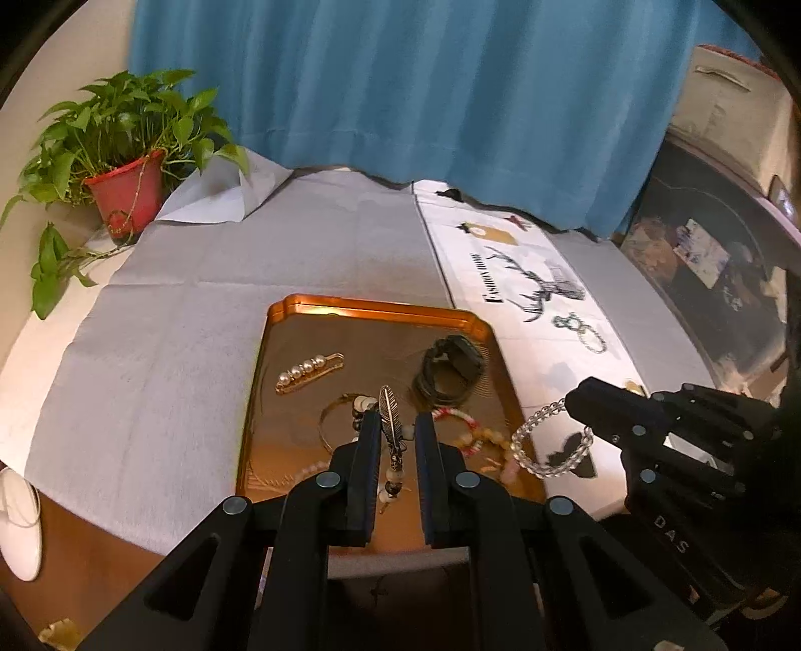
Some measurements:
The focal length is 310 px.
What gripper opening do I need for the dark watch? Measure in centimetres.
Around 6.9cm
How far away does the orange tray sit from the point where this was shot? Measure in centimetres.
Around 34.8cm
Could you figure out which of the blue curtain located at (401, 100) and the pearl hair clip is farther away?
The blue curtain
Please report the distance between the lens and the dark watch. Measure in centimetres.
Around 30.4cm
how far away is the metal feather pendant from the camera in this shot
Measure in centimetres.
Around 13.3cm
